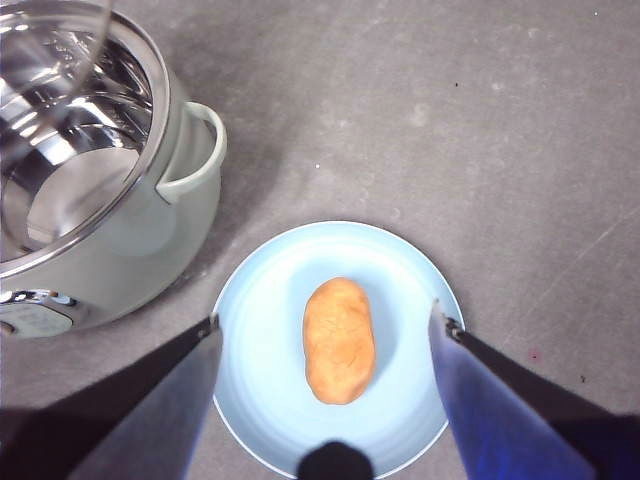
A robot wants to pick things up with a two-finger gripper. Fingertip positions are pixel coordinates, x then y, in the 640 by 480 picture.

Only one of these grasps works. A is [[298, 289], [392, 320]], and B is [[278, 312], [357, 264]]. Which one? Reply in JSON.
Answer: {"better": "A", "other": "slips"}

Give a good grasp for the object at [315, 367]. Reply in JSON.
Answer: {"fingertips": [[291, 343], [388, 338]]}

